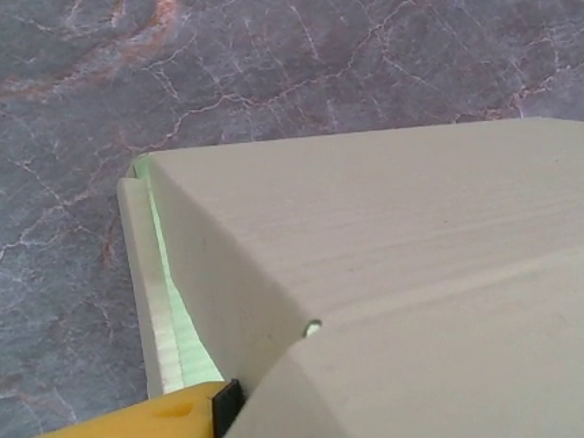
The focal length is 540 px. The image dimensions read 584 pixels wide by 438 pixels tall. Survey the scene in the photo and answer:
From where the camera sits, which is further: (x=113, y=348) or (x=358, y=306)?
(x=113, y=348)

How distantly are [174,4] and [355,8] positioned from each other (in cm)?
7.1

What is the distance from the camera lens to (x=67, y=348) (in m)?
0.17

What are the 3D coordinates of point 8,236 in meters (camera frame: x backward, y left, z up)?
(-0.163, 0.084, -0.005)

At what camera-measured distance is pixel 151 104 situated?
18.0 cm

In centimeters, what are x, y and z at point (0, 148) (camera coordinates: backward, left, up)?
(-16.3, 8.7, 2.1)

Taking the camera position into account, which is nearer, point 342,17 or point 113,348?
point 113,348

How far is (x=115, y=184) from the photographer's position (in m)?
0.17

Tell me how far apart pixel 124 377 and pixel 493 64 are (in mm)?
197

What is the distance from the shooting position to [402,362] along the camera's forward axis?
2.19 inches

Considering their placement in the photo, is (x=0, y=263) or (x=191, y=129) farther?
(x=191, y=129)

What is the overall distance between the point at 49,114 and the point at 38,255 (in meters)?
0.04

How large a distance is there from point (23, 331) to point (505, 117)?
206 millimetres

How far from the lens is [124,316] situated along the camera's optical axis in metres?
0.17

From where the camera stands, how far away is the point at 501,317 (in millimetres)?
62

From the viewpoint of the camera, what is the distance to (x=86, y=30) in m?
0.17

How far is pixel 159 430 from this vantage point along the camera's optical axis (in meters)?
0.07

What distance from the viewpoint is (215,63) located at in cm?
18.8

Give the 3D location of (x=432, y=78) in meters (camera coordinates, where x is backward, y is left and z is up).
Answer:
(-0.222, -0.059, 0.059)

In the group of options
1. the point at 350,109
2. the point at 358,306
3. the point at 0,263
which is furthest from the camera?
the point at 350,109

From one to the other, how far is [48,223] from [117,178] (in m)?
0.03

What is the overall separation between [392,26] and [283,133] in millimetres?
68

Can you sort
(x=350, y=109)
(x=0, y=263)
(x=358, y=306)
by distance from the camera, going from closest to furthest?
1. (x=358, y=306)
2. (x=0, y=263)
3. (x=350, y=109)
